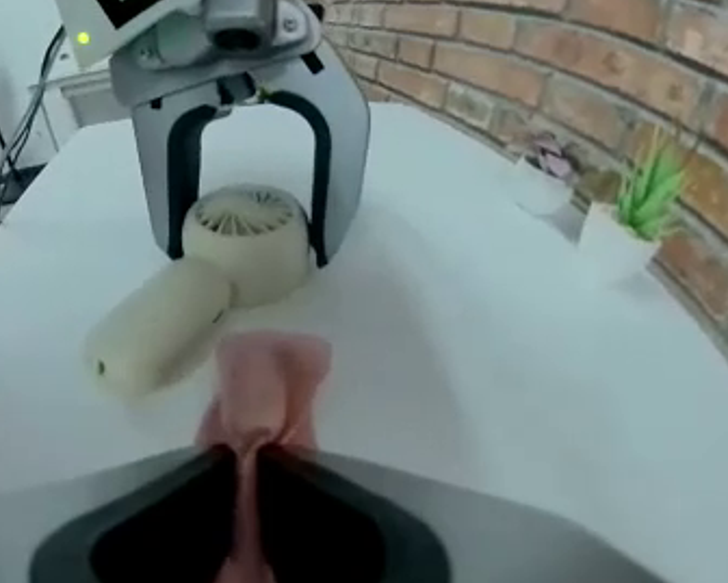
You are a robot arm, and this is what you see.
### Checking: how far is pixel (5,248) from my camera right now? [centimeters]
approximately 15 cm

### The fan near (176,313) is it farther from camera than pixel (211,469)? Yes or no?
yes

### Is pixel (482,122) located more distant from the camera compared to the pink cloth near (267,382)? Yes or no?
yes

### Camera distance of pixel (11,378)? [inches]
approximately 4 in

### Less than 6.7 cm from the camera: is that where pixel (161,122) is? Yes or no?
no

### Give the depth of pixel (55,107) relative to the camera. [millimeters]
approximately 1277 mm

